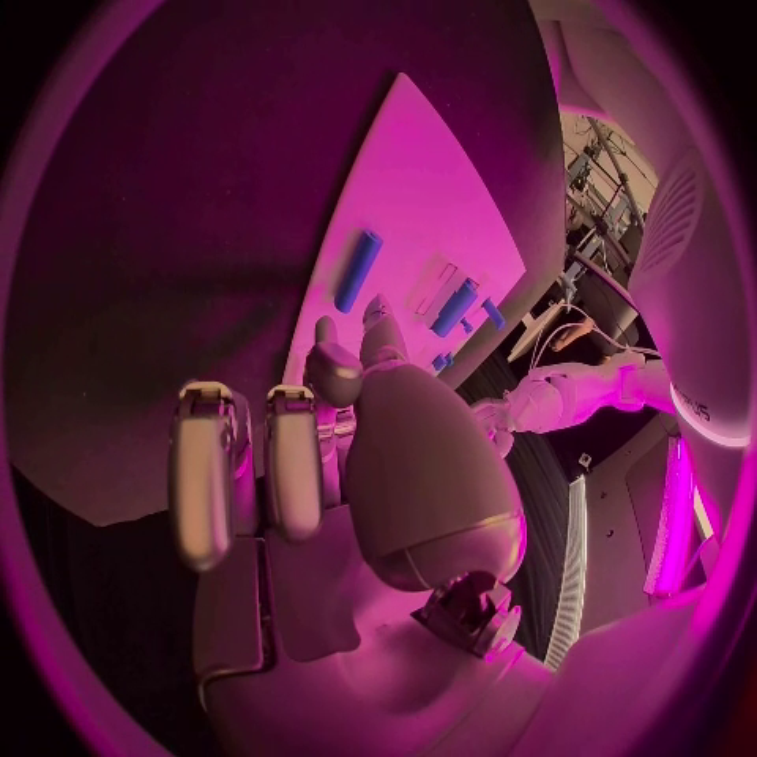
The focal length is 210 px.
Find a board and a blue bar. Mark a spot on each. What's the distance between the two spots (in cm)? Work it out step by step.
Board: pixel (428, 190), depth ~ 12.4 cm
Blue bar: pixel (358, 268), depth ~ 12.8 cm
Difference in the image plane ~ 6.9 cm
Depth difference = 12.8 - 12.4 = 0.4 cm
Straight-line distance = sqrt(difference in the image plane**2 + depth difference**2) = sqrt(6.9**2 + 0.4**2) = 6.9 cm
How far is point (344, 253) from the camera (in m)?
0.13
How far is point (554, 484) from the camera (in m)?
1.85
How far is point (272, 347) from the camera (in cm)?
16.3
